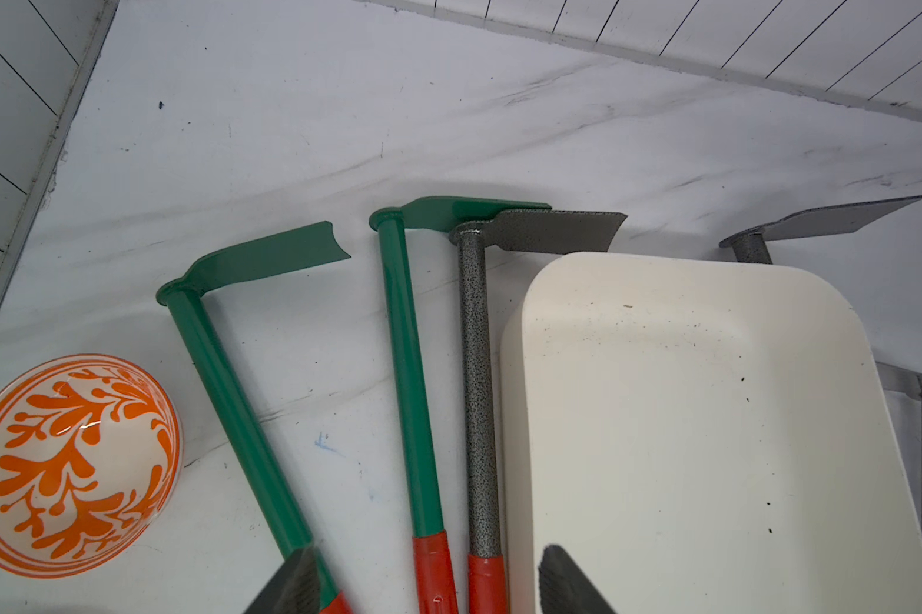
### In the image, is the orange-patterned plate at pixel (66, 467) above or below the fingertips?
above

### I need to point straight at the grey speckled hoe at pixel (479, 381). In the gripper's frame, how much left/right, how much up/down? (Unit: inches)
right by 2.0 in; down by 2.8 in

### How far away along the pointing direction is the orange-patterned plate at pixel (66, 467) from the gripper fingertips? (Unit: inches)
5.1 in

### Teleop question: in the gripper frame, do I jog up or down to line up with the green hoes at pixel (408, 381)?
down

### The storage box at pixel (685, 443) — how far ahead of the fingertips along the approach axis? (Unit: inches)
7.4 in

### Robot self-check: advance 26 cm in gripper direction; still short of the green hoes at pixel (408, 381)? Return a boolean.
false

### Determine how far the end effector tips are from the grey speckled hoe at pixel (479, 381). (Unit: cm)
20.6 cm

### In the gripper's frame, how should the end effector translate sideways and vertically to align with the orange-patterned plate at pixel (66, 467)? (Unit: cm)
left by 22.0 cm; down by 9.4 cm

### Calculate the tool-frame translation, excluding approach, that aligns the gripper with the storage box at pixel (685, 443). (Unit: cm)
right by 22.3 cm; down by 12.8 cm

